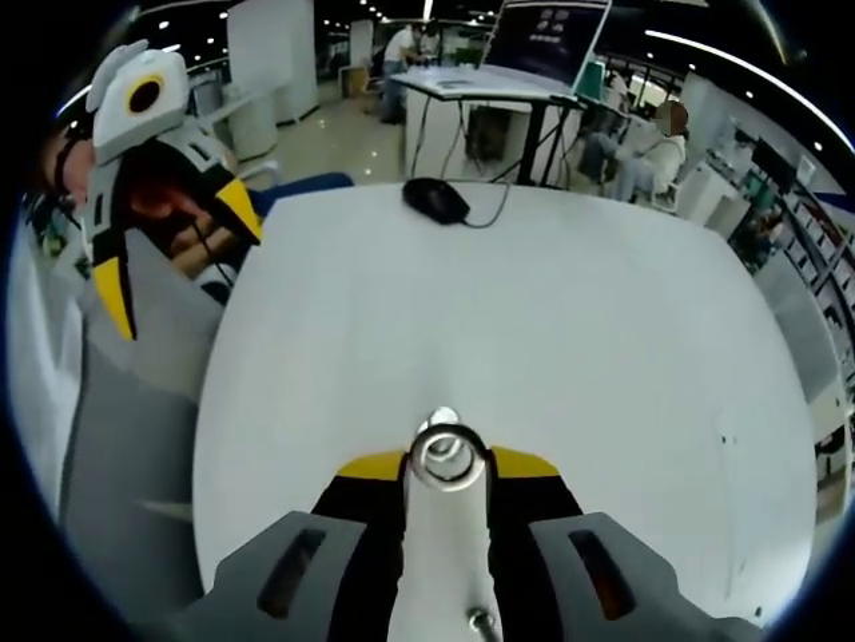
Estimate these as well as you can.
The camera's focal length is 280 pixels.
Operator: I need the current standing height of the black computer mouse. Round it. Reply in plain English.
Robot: The black computer mouse stands 3 centimetres high.
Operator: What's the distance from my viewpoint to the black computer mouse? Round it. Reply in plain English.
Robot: Relative to the camera, the black computer mouse sits at a depth of 35 centimetres.
